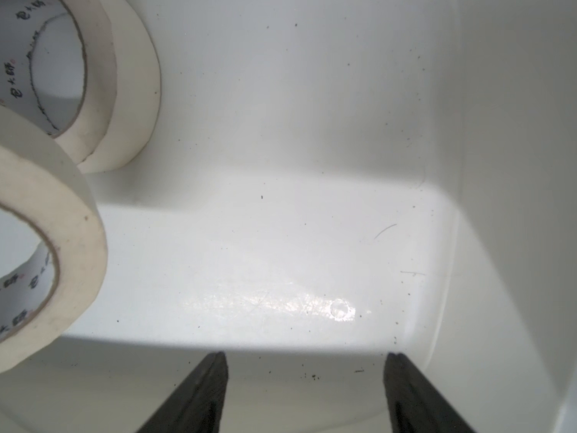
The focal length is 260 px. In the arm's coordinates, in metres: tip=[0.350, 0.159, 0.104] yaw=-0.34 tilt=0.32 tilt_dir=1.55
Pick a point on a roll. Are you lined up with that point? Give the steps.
Roll: at (15, 176)
Where the gripper would land: (324, 274)
Offset right in the image ≈ -0.084 m
Offset up in the image ≈ 0.065 m
Image right, in the arm's axes = (cos(yaw), sin(yaw)) = (cos(-0.34), sin(-0.34)) = (0.943, -0.333)
Image up, in the arm's axes = (-sin(yaw), cos(yaw)) = (0.333, 0.943)
Move = offset right × image right + offset up × image up = -0.084 × (0.943, -0.333) + 0.065 × (0.333, 0.943) = (-0.058, 0.089) m
Target = tip + move = (0.350, 0.159) + (-0.058, 0.089) = (0.292, 0.248) m
Distance to move = √((-0.058)² + 0.089²) = 0.106 m
Lined up (within 0.02 m)? 0.106 ≥ 0.02, so no
